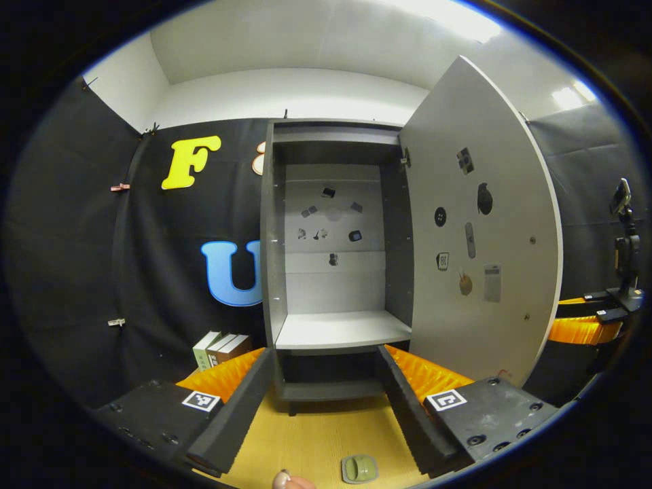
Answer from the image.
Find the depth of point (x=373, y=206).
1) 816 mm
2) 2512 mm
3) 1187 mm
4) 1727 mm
1
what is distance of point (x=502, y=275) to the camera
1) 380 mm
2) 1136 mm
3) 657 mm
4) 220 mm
4
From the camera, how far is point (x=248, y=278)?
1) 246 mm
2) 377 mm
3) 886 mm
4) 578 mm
3
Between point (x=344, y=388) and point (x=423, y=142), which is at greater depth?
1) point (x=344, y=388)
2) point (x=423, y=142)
1
